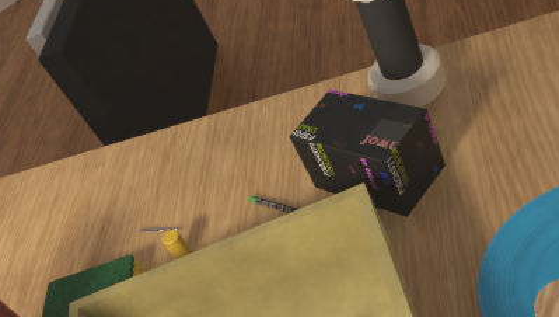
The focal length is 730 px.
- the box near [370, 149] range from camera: 669 millimetres.
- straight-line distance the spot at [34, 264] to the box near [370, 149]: 452 millimetres.
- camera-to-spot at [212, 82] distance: 2300 millimetres.
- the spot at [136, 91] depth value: 1792 millimetres.
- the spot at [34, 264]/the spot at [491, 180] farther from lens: The spot at [34, 264].
